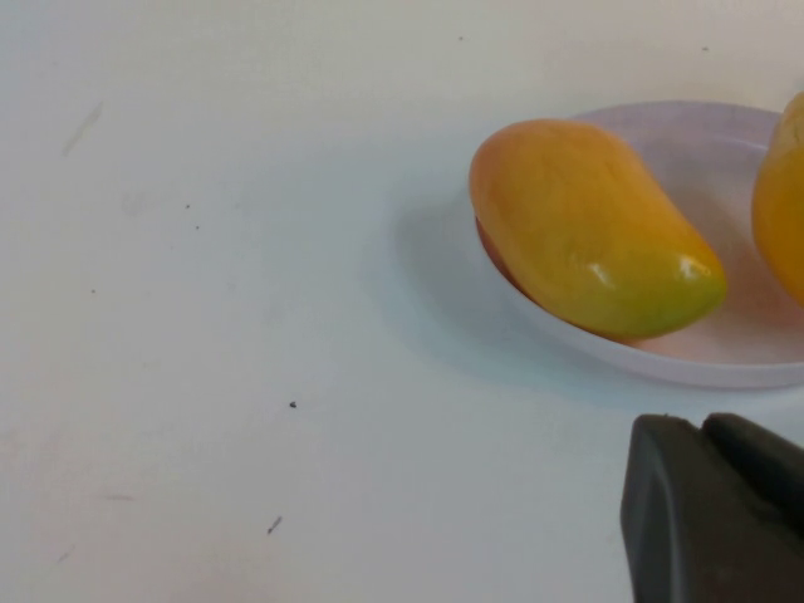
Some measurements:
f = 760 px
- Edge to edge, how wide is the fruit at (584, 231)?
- Measured across, the fruit at (584, 231) comes to 0.062 m.
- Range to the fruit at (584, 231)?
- Along the camera's viewing axis, the fruit at (584, 231) is 0.266 m out.
